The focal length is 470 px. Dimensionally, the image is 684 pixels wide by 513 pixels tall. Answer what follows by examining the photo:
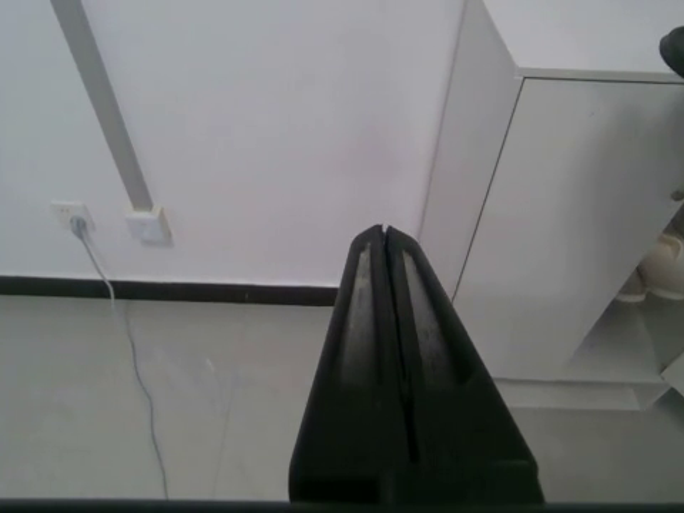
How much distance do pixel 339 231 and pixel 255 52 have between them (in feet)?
1.301

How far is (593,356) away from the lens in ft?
3.145

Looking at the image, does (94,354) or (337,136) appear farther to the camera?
(94,354)

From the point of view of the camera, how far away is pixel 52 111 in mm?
791

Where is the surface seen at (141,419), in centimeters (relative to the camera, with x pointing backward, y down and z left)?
(-98.1, 34.3, 42.1)

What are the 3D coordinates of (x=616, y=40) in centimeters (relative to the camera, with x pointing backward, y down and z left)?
(-47.6, -22.1, -28.1)

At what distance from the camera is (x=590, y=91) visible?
1.495 feet

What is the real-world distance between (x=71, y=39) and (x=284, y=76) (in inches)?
12.35

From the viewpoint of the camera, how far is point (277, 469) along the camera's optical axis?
0.911m

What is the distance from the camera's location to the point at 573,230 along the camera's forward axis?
1.964ft

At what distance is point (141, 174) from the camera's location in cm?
88.1

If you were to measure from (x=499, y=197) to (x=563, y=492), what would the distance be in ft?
2.250

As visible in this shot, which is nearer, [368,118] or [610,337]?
[368,118]

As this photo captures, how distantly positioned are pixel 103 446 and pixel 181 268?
0.401 metres

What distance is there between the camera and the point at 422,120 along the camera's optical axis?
2.588 ft

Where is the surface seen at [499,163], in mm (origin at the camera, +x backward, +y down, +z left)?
(-516, -103, -174)

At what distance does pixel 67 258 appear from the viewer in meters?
1.064

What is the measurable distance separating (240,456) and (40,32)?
810 mm

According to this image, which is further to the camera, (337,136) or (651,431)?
(651,431)

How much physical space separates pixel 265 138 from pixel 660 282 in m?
0.733

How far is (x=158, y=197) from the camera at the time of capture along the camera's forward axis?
923mm
